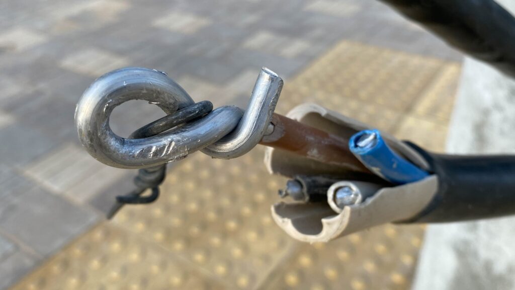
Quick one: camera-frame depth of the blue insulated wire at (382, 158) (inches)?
10.8 in.

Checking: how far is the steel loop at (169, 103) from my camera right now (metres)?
It's 0.241 m away.

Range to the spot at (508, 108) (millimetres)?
Estimated at 359 mm.

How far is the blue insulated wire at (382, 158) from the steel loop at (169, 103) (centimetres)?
About 10.4 cm.

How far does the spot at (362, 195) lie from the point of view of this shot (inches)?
It's about 10.9 in away.

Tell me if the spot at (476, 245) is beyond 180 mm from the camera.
Yes

